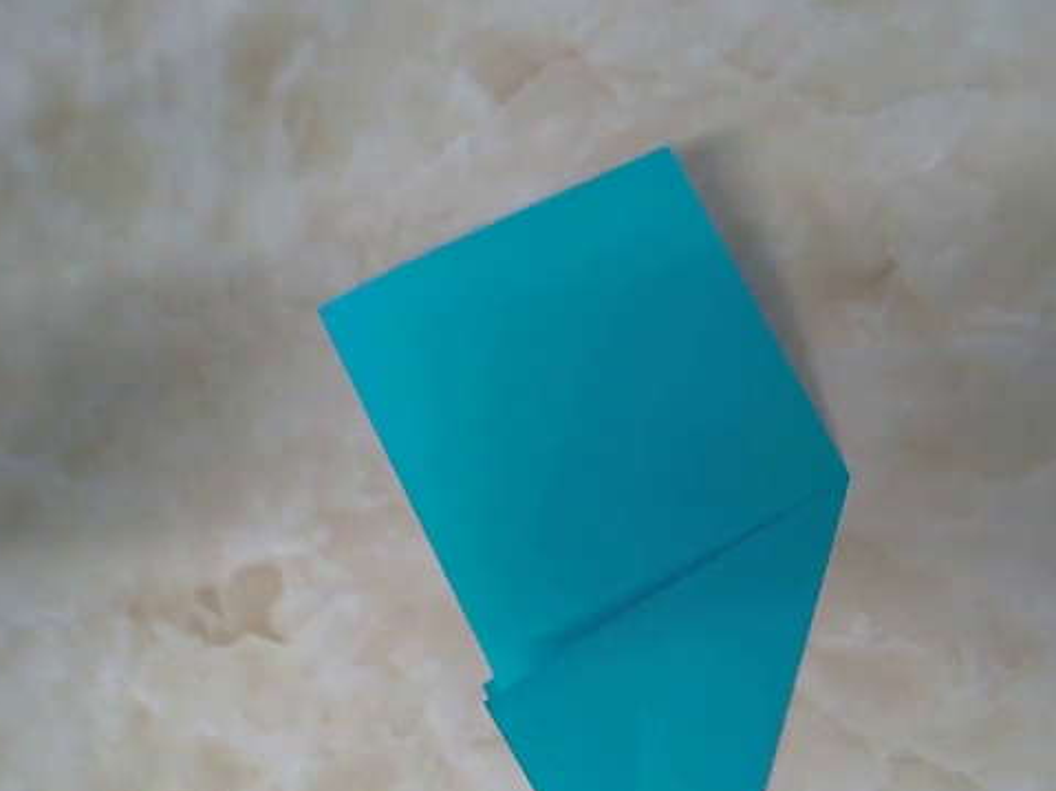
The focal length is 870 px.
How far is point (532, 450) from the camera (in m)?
0.205
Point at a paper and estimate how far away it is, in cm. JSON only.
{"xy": [622, 472], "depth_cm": 20.6}
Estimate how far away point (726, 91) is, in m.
0.243
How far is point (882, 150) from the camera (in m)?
0.220
